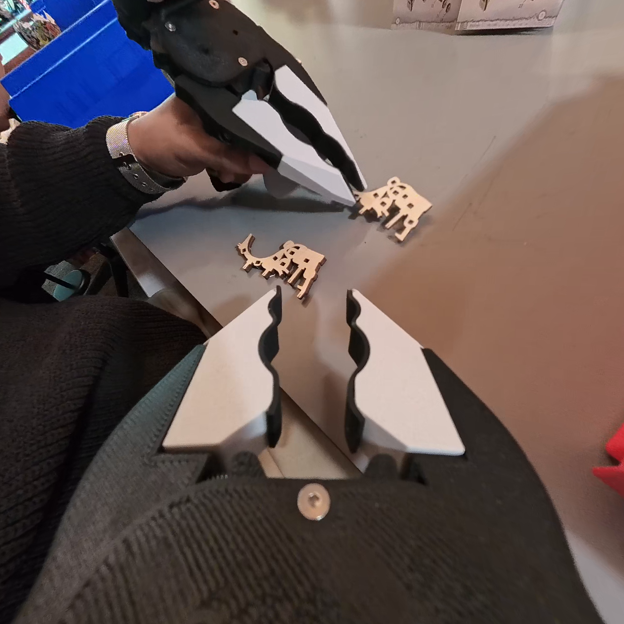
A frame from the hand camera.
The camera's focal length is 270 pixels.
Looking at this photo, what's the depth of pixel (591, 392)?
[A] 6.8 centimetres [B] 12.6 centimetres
B
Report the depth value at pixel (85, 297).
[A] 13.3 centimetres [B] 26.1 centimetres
B
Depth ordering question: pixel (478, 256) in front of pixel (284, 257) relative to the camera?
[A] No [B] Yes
B
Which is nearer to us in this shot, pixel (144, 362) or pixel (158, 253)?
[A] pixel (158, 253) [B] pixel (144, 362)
B
